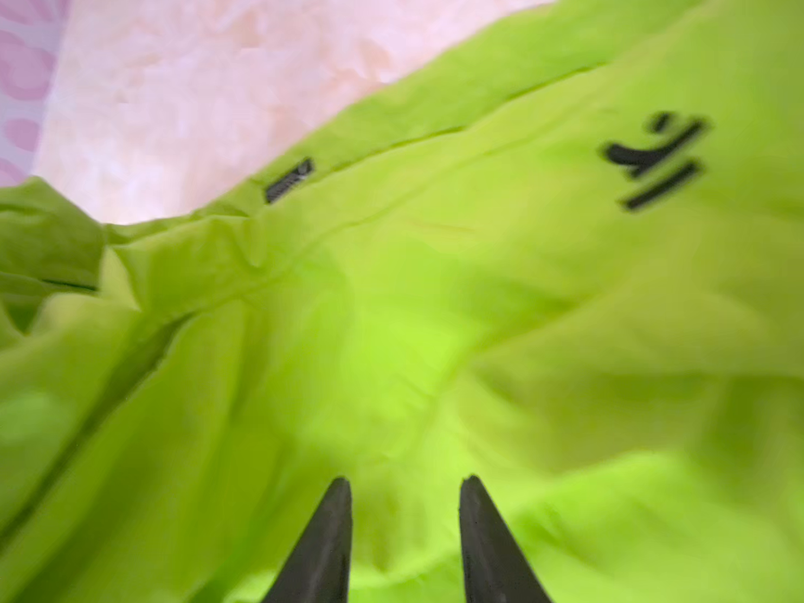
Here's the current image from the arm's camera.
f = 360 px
The sideways and vertical offset from the gripper's axis to the small black logo located at (306, 166) is 5.4 cm to the left and 5.2 cm up.
Relative to the camera, the small black logo located at (306, 166) sits at a depth of 21.4 cm.
